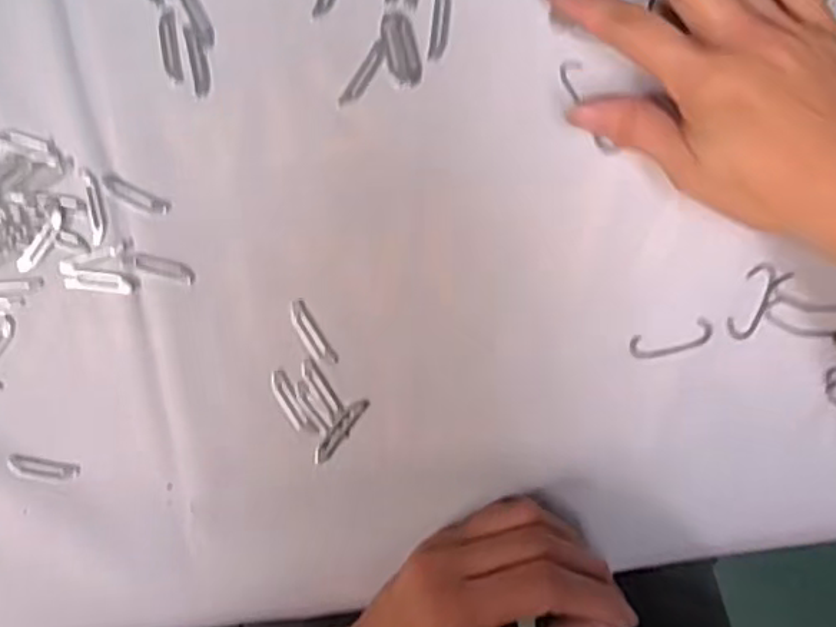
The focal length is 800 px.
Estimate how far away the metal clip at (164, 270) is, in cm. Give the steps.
Endpoints: (133, 260), (195, 277)
Real span: about 3.1 cm
Apparent span = sqrt((195 - 133)^2 + (277 - 260)^2) = 64 px
Distance from the camera = focal length * real span / apparent span = 800 * 3.1 / 64 = 38.8 cm
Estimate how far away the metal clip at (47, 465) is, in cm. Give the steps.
Endpoints: (6, 462), (79, 475)
Real span: about 3.7 cm
Apparent span = sqrt((79 - 6)^2 + (475 - 462)^2) = 74 px
Distance from the camera = focal length * real span / apparent span = 800 * 3.7 / 74 = 40.0 cm
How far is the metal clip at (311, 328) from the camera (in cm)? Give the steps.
Endpoints: (292, 302), (332, 365)
Real span: about 3.5 cm
Apparent span = sqrt((332 - 292)^2 + (365 - 302)^2) = 75 px
Distance from the camera = focal length * real span / apparent span = 800 * 3.5 / 75 = 37.3 cm
